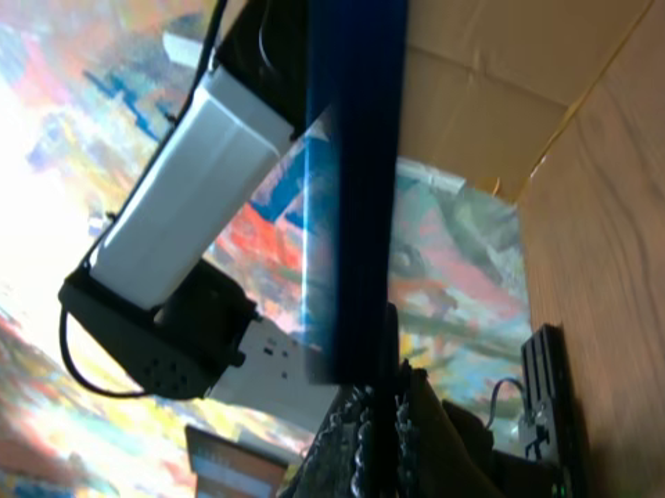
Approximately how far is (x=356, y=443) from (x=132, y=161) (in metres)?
1.094

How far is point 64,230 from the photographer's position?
1.260 m

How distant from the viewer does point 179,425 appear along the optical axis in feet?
6.448

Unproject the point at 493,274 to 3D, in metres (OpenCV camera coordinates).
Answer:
(0.378, 0.060, 1.021)

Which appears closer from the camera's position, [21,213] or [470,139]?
[470,139]

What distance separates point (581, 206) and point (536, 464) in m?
0.349

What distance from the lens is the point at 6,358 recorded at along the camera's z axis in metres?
1.903

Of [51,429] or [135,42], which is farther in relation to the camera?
[51,429]

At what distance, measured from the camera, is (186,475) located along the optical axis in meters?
2.400

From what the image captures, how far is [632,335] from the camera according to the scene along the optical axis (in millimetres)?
415

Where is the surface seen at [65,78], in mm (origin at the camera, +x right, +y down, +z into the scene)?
(-527, -341, 935)

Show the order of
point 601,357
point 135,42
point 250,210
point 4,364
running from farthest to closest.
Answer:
1. point 4,364
2. point 250,210
3. point 135,42
4. point 601,357

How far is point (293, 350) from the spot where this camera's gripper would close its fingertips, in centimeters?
30.2

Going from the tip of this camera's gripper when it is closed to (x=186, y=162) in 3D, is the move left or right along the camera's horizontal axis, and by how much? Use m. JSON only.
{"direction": "left", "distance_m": 0.086}

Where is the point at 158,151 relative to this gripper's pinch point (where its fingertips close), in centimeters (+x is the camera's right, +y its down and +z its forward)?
(-10.6, -9.0, 16.9)

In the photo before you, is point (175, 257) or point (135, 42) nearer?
point (175, 257)

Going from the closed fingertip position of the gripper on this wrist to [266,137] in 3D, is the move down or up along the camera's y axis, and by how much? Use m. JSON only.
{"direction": "up", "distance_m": 0.090}

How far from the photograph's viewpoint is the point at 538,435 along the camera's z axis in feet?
1.520

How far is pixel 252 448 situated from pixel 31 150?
1.144 m

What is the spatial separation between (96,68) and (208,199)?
0.816 meters

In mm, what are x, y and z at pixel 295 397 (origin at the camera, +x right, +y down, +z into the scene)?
(-29, 121, 369)

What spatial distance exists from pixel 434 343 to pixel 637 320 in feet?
2.810

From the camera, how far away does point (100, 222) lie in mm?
1206

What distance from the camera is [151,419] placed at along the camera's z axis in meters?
1.998

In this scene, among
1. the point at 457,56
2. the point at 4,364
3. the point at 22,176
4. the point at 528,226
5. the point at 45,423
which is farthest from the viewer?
the point at 45,423

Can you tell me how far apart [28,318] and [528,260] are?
1670 mm

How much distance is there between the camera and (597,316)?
47.9cm
